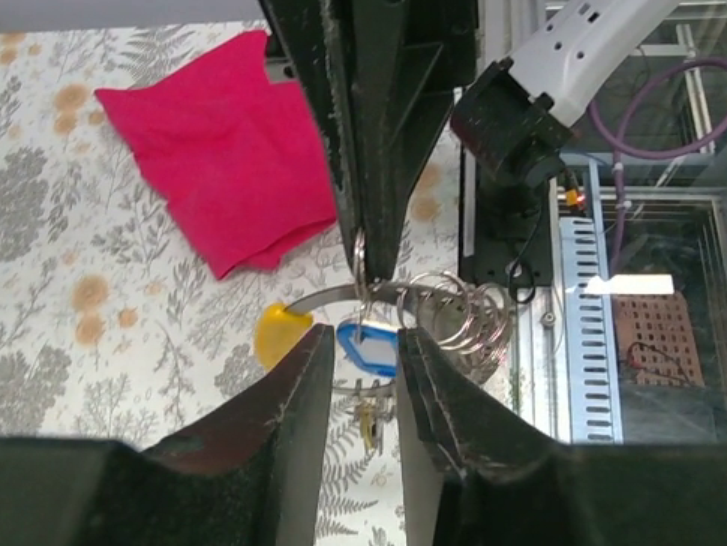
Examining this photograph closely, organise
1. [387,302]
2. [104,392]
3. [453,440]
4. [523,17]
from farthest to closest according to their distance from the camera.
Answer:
[523,17]
[104,392]
[387,302]
[453,440]

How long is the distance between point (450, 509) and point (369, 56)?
125 mm

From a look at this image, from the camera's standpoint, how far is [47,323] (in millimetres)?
584

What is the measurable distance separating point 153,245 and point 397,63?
504mm

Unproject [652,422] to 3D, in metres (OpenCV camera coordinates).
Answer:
(0.234, 0.121, 0.465)

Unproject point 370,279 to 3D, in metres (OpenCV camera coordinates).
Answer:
(0.002, 0.002, 0.175)

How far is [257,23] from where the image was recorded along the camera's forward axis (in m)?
0.728

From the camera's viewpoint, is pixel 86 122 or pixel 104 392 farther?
pixel 86 122

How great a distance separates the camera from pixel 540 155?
17.49 inches

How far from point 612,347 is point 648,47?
0.362 metres

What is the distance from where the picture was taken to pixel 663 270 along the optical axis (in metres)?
0.522

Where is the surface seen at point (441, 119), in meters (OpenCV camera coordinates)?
(0.027, -0.053, 0.201)

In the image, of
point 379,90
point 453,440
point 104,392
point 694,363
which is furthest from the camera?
point 104,392

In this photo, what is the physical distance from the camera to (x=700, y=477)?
0.105ft

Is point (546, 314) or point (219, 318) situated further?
point (219, 318)

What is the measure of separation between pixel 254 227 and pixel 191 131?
0.148 metres

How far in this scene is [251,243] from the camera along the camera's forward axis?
56.0 centimetres

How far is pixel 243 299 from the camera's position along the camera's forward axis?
1.852ft

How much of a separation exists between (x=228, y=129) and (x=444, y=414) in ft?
1.913

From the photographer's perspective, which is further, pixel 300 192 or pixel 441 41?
pixel 300 192

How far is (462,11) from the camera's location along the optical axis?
0.184m

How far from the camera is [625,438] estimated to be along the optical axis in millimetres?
462

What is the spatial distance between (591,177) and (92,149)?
553mm
